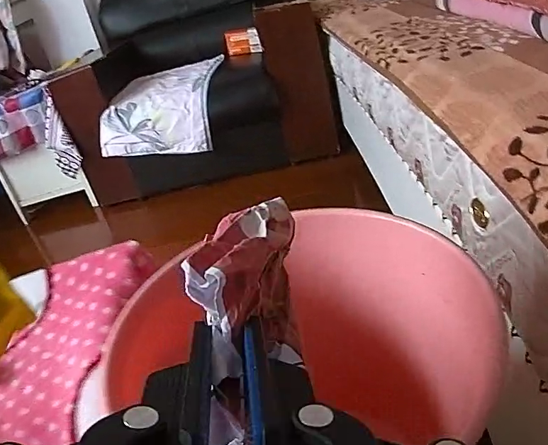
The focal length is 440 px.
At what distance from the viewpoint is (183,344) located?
29.3 cm

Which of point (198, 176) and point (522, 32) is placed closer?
point (522, 32)

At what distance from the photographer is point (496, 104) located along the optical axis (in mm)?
453

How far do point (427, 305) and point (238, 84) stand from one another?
1185 millimetres

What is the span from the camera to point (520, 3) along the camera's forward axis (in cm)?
59.7

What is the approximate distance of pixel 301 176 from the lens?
4.742ft

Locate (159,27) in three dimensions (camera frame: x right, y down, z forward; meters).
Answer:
(-0.470, -0.828, 1.678)

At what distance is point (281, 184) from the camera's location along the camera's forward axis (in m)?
1.439

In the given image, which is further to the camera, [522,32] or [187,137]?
[187,137]

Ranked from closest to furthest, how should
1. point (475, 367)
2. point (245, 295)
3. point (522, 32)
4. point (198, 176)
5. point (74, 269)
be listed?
point (245, 295)
point (475, 367)
point (74, 269)
point (522, 32)
point (198, 176)

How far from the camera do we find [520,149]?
375 mm

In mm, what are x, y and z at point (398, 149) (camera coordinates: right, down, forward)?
(238, -138, 802)

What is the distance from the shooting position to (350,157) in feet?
4.819

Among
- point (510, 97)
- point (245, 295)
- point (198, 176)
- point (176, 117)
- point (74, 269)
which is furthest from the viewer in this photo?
point (198, 176)

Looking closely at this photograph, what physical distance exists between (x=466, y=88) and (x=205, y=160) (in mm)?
1065

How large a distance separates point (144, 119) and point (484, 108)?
112.0cm

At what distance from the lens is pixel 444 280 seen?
0.865 feet

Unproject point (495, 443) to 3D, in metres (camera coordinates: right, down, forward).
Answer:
(0.316, 0.302, 0.493)

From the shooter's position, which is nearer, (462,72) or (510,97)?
(510,97)

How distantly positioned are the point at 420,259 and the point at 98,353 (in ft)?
0.739

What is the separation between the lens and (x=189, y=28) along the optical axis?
1.641 m

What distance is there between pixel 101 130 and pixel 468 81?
1186 millimetres

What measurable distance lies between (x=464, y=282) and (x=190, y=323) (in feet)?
0.607
